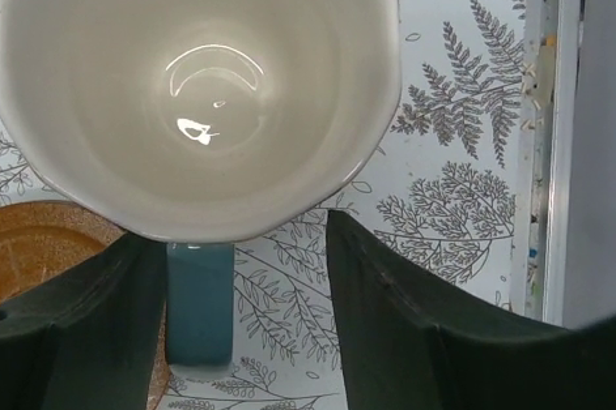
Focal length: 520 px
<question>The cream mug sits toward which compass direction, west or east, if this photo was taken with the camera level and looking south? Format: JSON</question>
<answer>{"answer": "east"}</answer>
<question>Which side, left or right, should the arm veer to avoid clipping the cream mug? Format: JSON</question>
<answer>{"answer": "right"}</answer>
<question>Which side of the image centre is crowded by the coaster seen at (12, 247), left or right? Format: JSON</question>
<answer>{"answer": "left"}</answer>
